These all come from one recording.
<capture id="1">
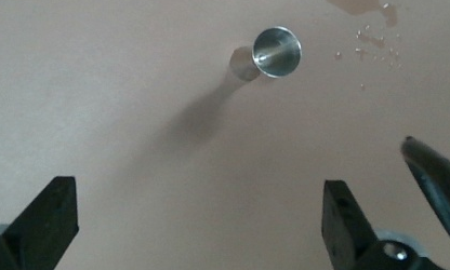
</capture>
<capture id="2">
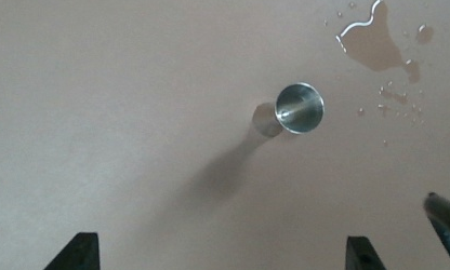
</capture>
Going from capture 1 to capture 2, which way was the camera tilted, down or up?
up
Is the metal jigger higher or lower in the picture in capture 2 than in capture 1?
lower
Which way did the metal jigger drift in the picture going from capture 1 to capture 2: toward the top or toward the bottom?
toward the bottom
